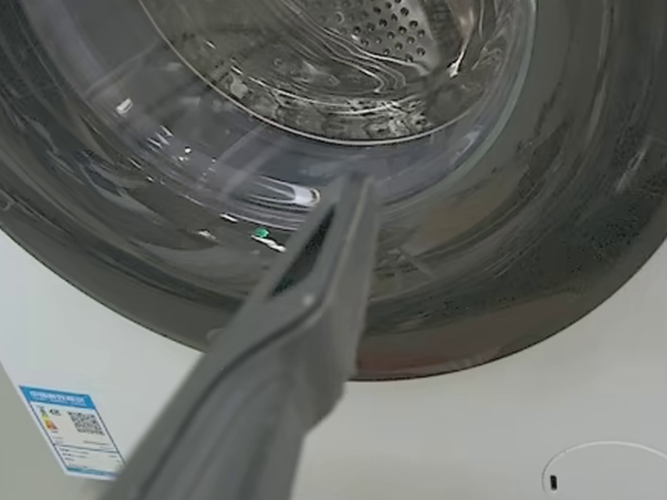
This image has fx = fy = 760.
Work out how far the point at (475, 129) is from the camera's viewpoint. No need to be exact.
432 mm
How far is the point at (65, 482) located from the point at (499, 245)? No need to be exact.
591 mm
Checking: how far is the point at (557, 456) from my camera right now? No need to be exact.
577 mm
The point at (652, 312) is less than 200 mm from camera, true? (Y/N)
N
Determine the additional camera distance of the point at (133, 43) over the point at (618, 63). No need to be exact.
180 mm
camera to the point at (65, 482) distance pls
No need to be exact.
853 mm
